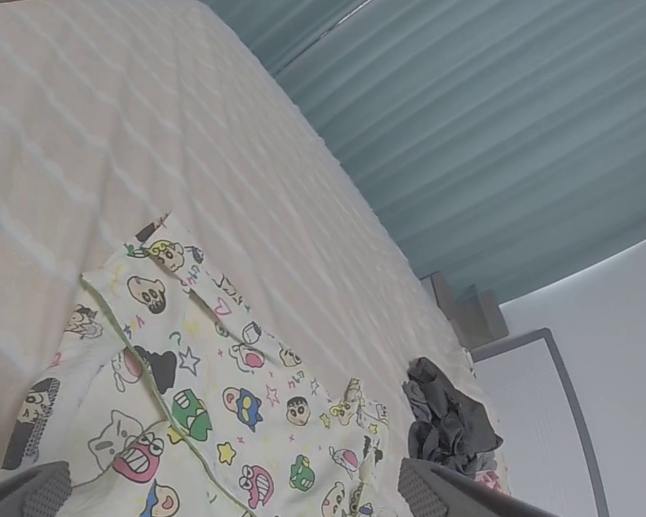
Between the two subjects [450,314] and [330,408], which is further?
[450,314]

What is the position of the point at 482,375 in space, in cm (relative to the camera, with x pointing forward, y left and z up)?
(171.4, -83.2, -56.7)

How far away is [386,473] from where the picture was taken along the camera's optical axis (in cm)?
56.0

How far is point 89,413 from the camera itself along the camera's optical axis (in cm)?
19.7

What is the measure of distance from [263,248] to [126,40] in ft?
1.403

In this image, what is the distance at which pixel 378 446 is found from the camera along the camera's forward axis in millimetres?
563

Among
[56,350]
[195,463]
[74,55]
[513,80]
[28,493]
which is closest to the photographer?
[28,493]

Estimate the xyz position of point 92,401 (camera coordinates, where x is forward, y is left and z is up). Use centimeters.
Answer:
(20.4, 16.4, -10.4)

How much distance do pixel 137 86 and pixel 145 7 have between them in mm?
339

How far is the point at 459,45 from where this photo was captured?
1.253 meters

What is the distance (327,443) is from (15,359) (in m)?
0.394

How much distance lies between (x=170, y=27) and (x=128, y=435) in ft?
2.602

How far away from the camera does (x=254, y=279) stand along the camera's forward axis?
47.1 cm

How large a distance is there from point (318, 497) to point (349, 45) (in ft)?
4.678

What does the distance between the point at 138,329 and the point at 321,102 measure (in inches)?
53.12

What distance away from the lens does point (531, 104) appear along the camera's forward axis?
1.363 metres

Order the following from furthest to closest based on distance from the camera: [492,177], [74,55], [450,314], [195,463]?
[450,314] > [492,177] > [74,55] > [195,463]

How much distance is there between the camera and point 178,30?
665 millimetres

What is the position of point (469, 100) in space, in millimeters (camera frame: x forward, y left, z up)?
(1378, -614, 635)

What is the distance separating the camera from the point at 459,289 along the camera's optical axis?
2021mm

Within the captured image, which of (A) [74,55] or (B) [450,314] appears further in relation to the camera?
(B) [450,314]

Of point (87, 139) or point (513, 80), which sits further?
point (513, 80)

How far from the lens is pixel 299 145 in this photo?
93.5 cm
